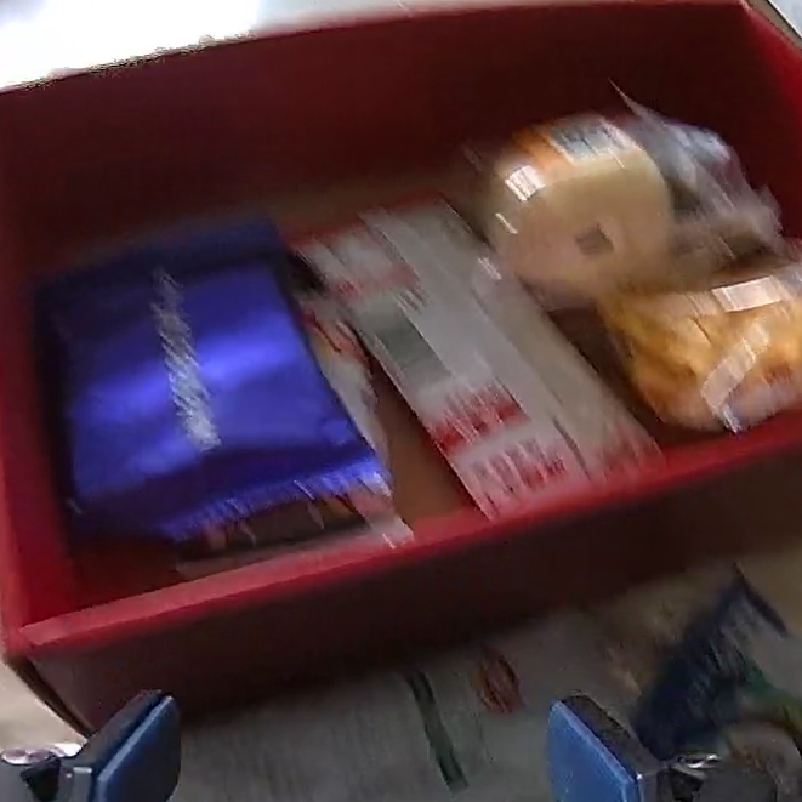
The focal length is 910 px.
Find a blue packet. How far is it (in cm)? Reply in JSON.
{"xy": [204, 413], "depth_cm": 21.3}
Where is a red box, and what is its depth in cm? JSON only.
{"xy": [102, 155], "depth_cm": 25.3}
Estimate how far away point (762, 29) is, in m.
0.267
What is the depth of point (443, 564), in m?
0.169
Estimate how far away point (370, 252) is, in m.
0.268
